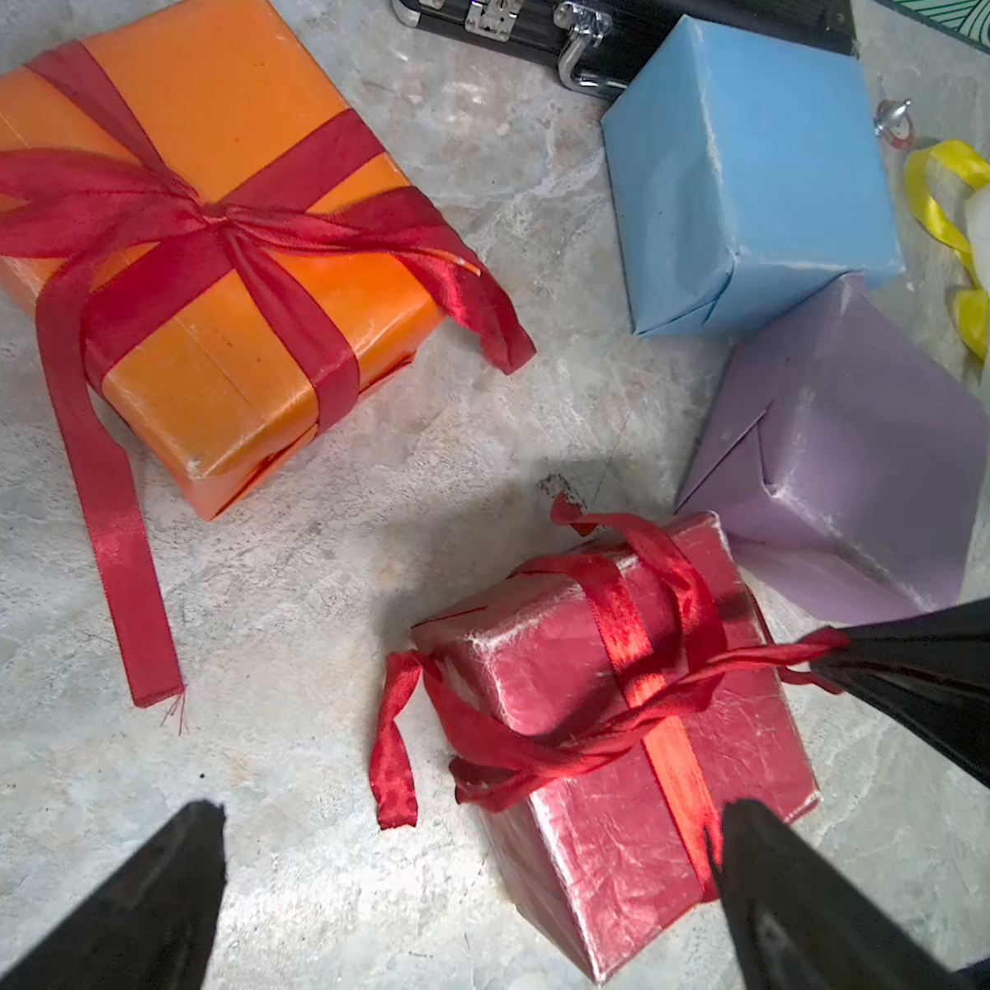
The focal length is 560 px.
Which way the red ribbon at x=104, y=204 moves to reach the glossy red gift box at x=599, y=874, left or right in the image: right.
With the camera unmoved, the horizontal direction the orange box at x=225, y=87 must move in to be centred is right.
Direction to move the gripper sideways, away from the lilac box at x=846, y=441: left.
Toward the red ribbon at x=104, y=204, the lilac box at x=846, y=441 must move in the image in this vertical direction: up.
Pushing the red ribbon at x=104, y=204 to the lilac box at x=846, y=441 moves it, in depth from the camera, farther
